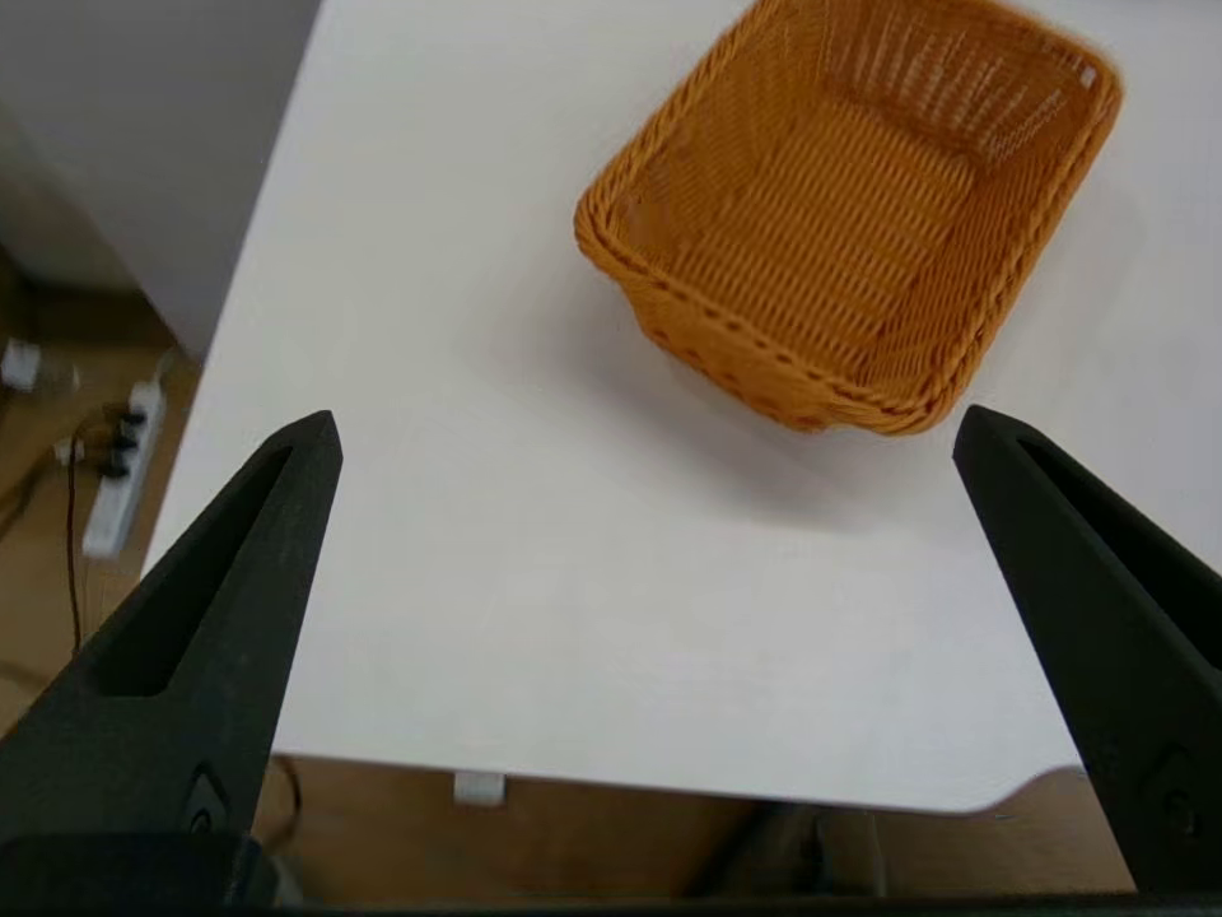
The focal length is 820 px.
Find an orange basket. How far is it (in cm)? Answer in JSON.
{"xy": [822, 212], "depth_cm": 48.8}
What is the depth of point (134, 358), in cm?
116.6
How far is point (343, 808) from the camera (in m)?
0.976
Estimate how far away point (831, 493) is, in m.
0.430
